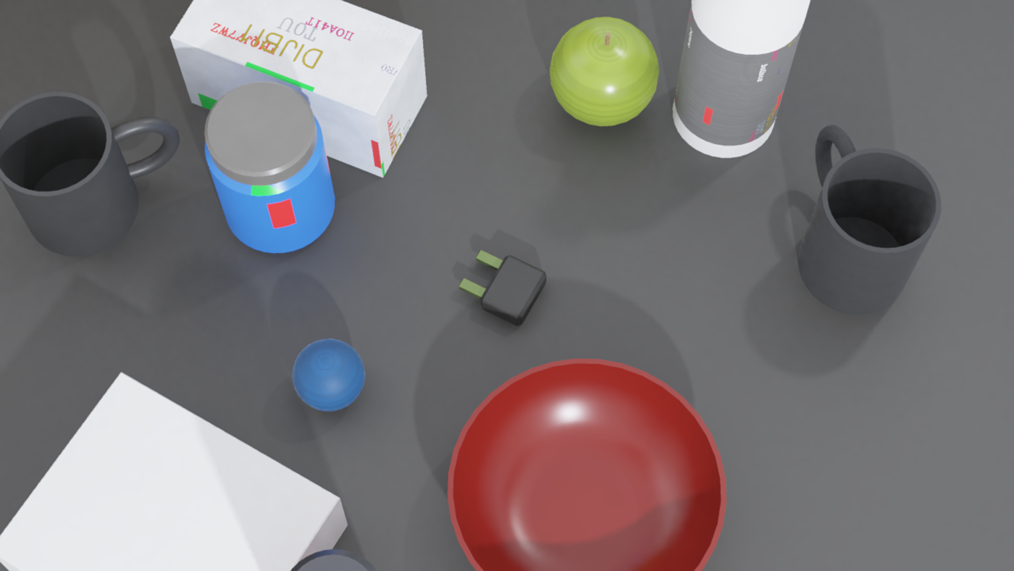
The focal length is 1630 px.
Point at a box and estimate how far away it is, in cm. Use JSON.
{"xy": [315, 59], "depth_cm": 99.4}
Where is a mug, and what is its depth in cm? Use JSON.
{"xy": [870, 214], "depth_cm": 102.5}
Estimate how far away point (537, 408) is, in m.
0.960
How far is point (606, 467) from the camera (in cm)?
96.1
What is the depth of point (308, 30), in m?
1.003
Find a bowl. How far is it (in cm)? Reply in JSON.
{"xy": [586, 474], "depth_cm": 95.9}
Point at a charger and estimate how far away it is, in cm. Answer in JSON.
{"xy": [508, 288], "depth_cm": 99.8}
